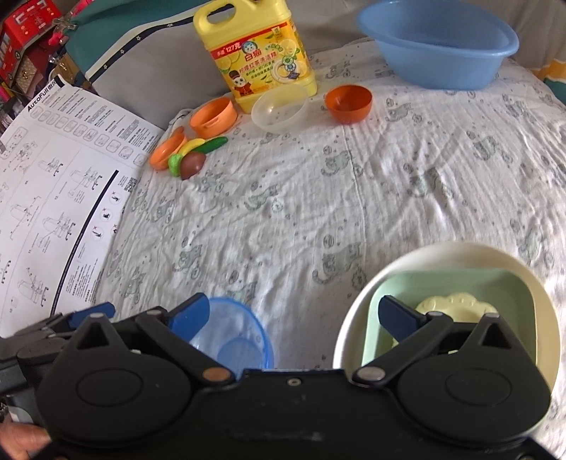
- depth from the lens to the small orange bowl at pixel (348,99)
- It's about 34.0 cm away.
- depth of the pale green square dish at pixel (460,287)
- It's about 17.7 cm away.
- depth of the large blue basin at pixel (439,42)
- It's about 36.6 cm away.
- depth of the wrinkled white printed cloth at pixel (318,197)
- It's about 29.2 cm away.
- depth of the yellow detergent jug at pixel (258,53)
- It's about 34.2 cm away.
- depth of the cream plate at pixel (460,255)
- It's about 18.5 cm away.
